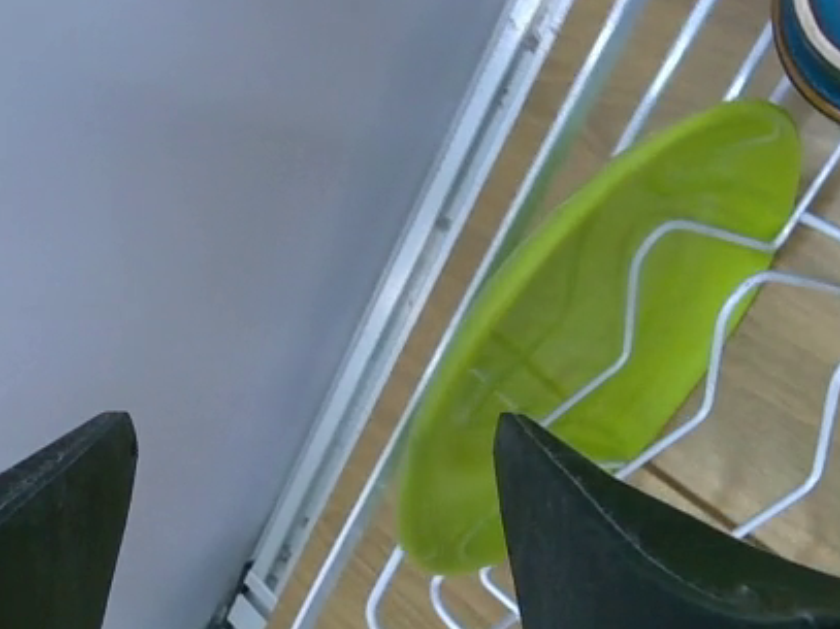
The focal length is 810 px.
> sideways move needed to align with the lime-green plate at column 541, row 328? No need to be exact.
0.05 metres right
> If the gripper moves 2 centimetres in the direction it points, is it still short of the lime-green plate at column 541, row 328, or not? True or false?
True
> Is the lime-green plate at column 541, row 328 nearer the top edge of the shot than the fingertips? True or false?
True
